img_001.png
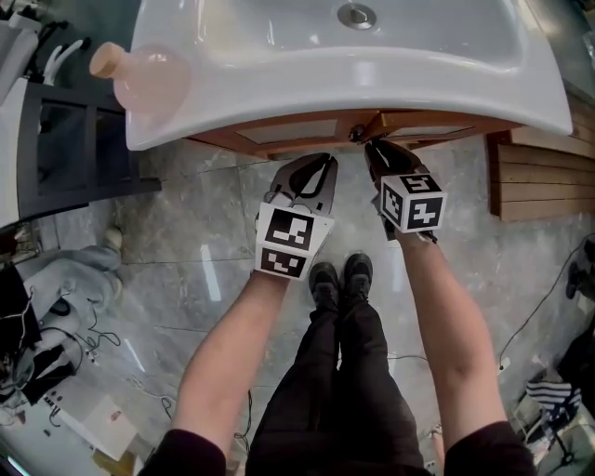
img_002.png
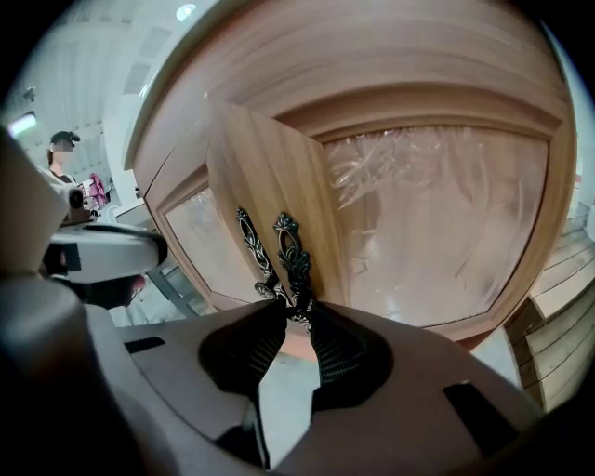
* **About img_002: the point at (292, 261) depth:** 10.0 cm
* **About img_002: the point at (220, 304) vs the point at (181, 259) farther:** the point at (220, 304)
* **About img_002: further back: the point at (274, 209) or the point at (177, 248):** the point at (177, 248)
